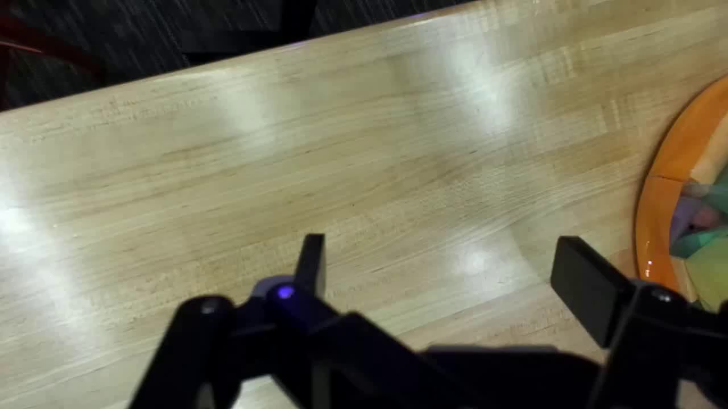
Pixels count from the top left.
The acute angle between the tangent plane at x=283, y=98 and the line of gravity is 90°.
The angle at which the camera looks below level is 77°.
